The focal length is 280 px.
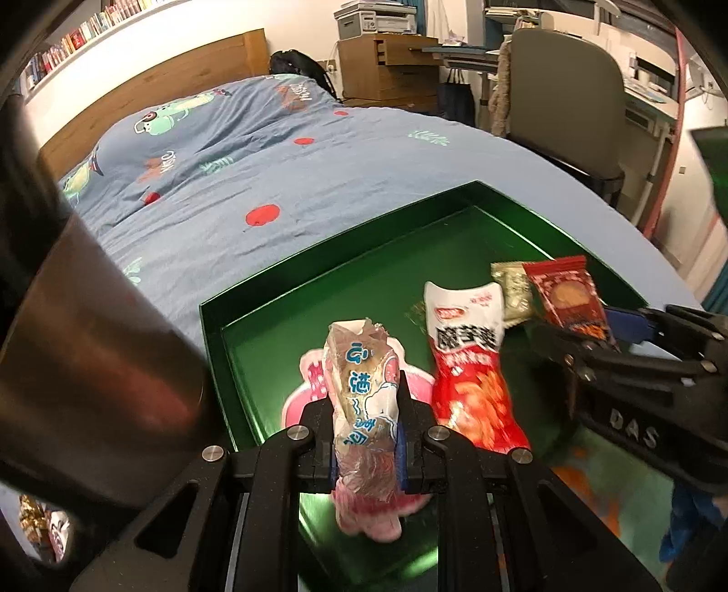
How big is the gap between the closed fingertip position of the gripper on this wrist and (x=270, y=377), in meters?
0.081

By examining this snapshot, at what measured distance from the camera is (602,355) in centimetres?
8.1

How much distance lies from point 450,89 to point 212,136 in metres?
1.206

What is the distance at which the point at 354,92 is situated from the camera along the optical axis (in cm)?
131.8

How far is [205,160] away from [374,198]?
0.476m

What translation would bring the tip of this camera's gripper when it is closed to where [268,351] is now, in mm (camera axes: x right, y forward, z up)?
(-70, 62, 3)

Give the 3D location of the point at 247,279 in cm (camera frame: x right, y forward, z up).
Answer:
(-9.2, 20.2, 2.2)

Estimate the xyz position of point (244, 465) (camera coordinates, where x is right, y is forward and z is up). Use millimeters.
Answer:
(-35, 66, -45)

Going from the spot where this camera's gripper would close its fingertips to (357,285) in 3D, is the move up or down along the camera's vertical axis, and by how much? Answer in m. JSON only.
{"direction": "up", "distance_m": 0.052}

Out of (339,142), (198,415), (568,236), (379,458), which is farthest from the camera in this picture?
(339,142)

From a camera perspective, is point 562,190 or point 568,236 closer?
point 568,236

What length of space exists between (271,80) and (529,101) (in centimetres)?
92.2

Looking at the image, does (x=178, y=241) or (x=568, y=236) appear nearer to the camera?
(x=568, y=236)

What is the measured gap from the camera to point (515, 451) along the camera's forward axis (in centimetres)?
6.6

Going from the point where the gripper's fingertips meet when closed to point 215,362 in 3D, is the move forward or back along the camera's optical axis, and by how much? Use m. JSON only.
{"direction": "forward", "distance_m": 0.033}

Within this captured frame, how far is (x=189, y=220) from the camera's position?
337 millimetres

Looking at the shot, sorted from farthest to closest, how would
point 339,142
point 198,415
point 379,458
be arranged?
point 339,142 → point 198,415 → point 379,458

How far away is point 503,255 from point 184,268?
32.6cm

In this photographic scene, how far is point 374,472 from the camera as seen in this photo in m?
0.084

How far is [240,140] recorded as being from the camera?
1.738ft

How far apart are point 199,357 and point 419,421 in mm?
143

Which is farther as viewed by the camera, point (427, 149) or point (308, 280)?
point (427, 149)

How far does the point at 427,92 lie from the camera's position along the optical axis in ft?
4.201

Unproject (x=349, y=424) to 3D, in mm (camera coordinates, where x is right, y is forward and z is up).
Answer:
(-5, 78, -35)

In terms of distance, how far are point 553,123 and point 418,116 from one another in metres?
0.490

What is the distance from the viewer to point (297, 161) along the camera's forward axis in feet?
1.365

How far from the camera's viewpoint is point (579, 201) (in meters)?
0.287
